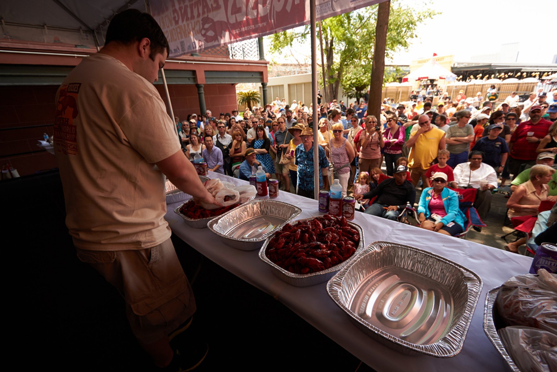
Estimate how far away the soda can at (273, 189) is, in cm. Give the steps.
Endpoints: (272, 178), (273, 197)
True size: about 20.0 cm
Apparent size = sqrt((273 - 272)^2 + (197 - 178)^2) = 19 px
Focal length: about 250 px
Distance from the camera = focal length * true size / apparent size = 250 * 20.0 / 19 = 263.2 cm
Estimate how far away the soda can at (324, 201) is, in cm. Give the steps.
Endpoints: (324, 189), (323, 212)
True size: about 19.8 cm
Apparent size = sqrt((324 - 323)^2 + (212 - 189)^2) = 23 px
Distance from the camera = focal length * true size / apparent size = 250 * 19.8 / 23 = 215.2 cm
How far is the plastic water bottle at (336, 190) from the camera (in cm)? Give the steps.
Endpoints: (336, 178), (335, 199)
True size: about 16.6 cm
Apparent size = sqrt((336 - 335)^2 + (199 - 178)^2) = 21 px
Distance from the camera = focal length * true size / apparent size = 250 * 16.6 / 21 = 197.6 cm
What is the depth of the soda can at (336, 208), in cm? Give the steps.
Endpoints: (336, 198), (336, 216)
True size: about 14.4 cm
Apparent size = 216 - 198 = 18 px
Distance from the camera = focal length * true size / apparent size = 250 * 14.4 / 18 = 200.0 cm
